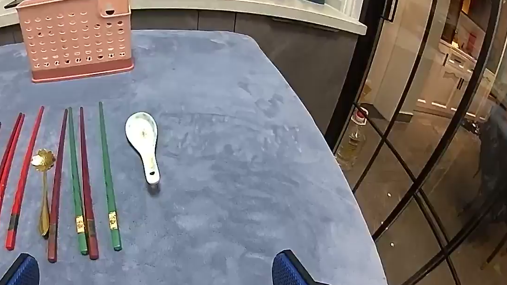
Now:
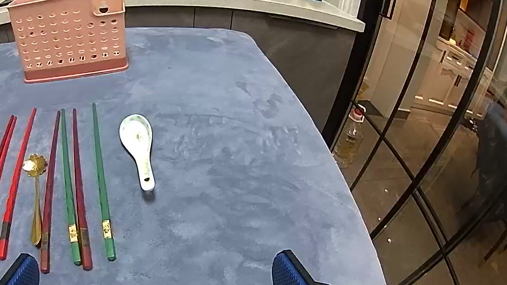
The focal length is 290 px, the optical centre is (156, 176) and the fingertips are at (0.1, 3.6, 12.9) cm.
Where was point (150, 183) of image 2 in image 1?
[155, 177]
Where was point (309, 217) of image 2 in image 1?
[309, 211]
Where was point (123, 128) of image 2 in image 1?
[129, 126]
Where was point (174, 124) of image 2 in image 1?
[178, 122]
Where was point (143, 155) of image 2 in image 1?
[148, 150]
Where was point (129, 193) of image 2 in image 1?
[135, 187]
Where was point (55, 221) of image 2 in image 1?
[63, 213]
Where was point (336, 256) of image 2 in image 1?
[336, 249]
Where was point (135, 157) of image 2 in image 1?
[140, 153]
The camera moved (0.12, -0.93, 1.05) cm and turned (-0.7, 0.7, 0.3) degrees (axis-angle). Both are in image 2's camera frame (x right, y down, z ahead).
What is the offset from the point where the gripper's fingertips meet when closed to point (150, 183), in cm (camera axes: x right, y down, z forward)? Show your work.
Match in image 1: (155, 177)
Lens distortion: small
Without the rotation = (155, 177) rotated by (0.7, -0.7, -0.3) degrees = (151, 173)
Parallax in y = 173 - 183 = -10 px
Pixels from centre = 173 - 176 = -3 px
Depth = (focal length * move down - pixels from centre * move ahead) / parallax = (290 * (-0.93) - (-3) * 1.05) / (-10) = (-269.7 - (-3.15)) / (-10) = -266.55 / (-10) = 26.7 cm
Right of the camera = (x - centre x) * depth / focal length = (150 - 156) * 26.7 / 290 = -0.6 cm
Down from the camera = (y - centre y) * depth / focal length = (183 - 176) * 26.7 / 290 = 0.6 cm
Offset = (right, down, depth) - fingertips = (-0.6, 0.6, 26.7) - (0.1, 3.6, 12.9) = (-0.7, -3.0, 13.8) cm
Is that point where the fingertips would close? no
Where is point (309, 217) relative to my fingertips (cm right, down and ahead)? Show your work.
Match in image 1: (309, 211)
Lens distortion: noticeable, but triangulation still works here
Without the rotation = (309, 211) rotated by (0.7, -0.7, -0.3) degrees = (304, 206)
Parallax in y = 206 - 217 = -11 px
Pixels from centre = 206 - 176 = 30 px
Depth = (focal length * move down - pixels from centre * move ahead) / parallax = (290 * (-0.93) - 30 * 1.05) / (-11) = (-269.7 - 31.5) / (-11) = -301.2 / (-11) = 27.4 cm
Right of the camera ~ 16.2 cm
Down from the camera ~ 4.4 cm
Offset = (right, down, depth) - fingertips = (16.2, 4.4, 27.4) - (0.1, 3.6, 12.9) = (16.1, 0.8, 14.5) cm
Is that point where the fingertips would close? no
